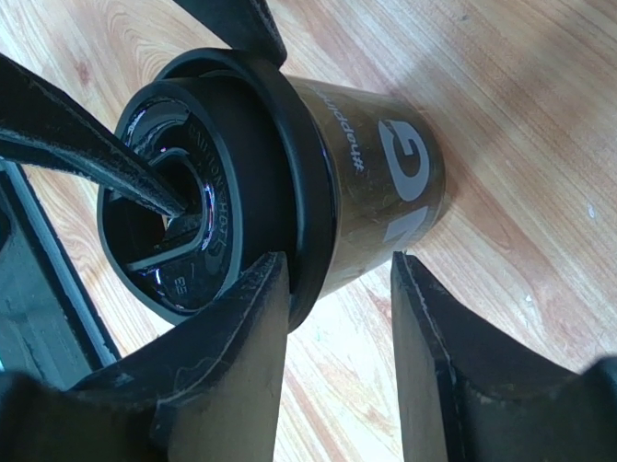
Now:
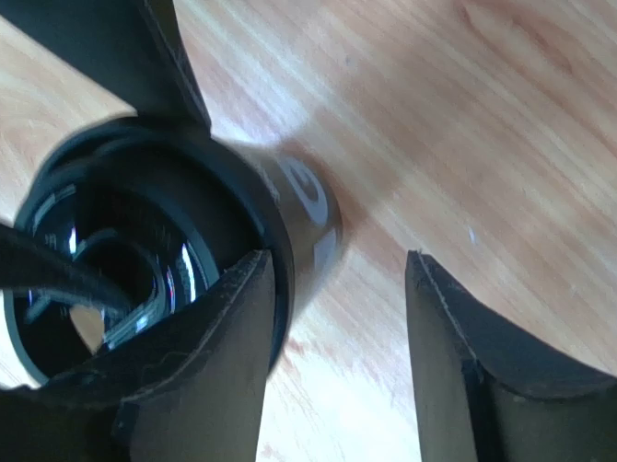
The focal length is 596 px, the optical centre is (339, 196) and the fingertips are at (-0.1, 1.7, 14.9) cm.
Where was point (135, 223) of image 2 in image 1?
[199, 149]
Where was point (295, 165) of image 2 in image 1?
[391, 122]
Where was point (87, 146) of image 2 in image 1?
[176, 72]
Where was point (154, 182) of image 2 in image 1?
[213, 113]
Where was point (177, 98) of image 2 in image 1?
[247, 19]
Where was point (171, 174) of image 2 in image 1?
[232, 107]
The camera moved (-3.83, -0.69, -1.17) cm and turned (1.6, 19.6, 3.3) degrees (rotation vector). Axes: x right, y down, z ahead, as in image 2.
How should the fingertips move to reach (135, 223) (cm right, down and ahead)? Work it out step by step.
Match in image 1: (199, 149)
Lens distortion: small
Corrected for the turn = (199, 149) rotated by (-1.6, -19.6, -3.3) degrees = (-47, 176)
Shift in x = -47 - 135 = -182 px
Pixels from centre = -47 - 339 = -386 px
Depth = (focal length · move right - pixels from centre · move ahead) / shift = (596 · (-3.83) - (-386) · (-1.17)) / (-182) = (-2282.68 - 451.62) / (-182) = -2734.3 / (-182) = 15.0 cm
Right of the camera = (x - centre x) · depth / focal length = (135 - 339) · 15.0 / 596 = -5.1 cm
Down from the camera = (y - centre y) · depth / focal length = (223 - 196) · 15.0 / 596 = 0.7 cm
Offset = (right, down, depth) - fingertips = (-5.1, 0.7, 15.0) - (-0.1, 1.7, 14.9) = (-5.0, -1.0, 0.1) cm
If I closed now, would that point be between the fingertips? no
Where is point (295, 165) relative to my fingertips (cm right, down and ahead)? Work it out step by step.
Match in image 1: (391, 122)
Lens distortion: small
Corrected for the turn = (391, 122) rotated by (-1.6, -19.6, -3.3) degrees = (180, 140)
Shift in x = 180 - 295 = -115 px
Pixels from centre = 180 - 339 = -159 px
Depth = (focal length · move right - pixels from centre · move ahead) / shift = (596 · (-3.83) - (-159) · (-1.17)) / (-115) = (-2282.68 - 186.03) / (-115) = -2468.71 / (-115) = 21.5 cm
Right of the camera = (x - centre x) · depth / focal length = (295 - 339) · 21.5 / 596 = -1.6 cm
Down from the camera = (y - centre y) · depth / focal length = (165 - 196) · 21.5 / 596 = -1.1 cm
Offset = (right, down, depth) - fingertips = (-1.6, -1.1, 21.5) - (-0.1, 1.7, 14.9) = (-1.5, -2.8, 6.6) cm
If I closed now, would that point be between the fingertips? no
